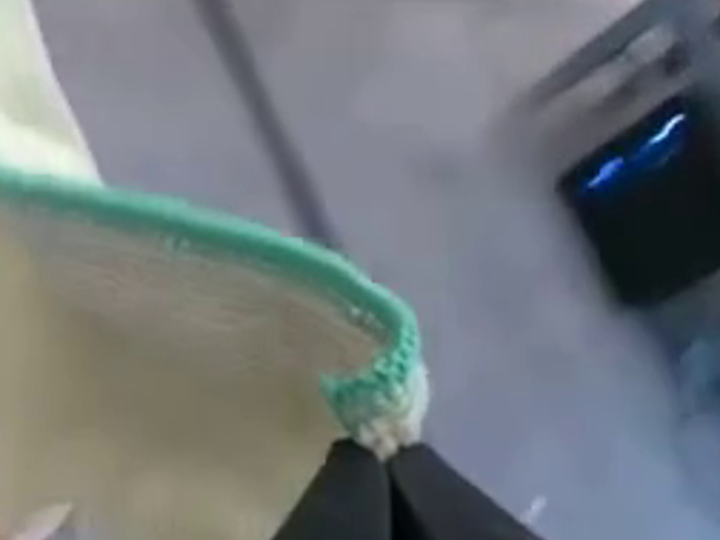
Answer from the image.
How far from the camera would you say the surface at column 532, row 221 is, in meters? Roughly 2.669 m from the viewpoint.
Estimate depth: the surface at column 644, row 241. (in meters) Somewhere near 2.681 m.
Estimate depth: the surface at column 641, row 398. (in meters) The depth is 2.621 m.
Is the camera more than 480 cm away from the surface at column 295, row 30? No.
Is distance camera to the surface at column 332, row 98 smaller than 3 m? Yes.
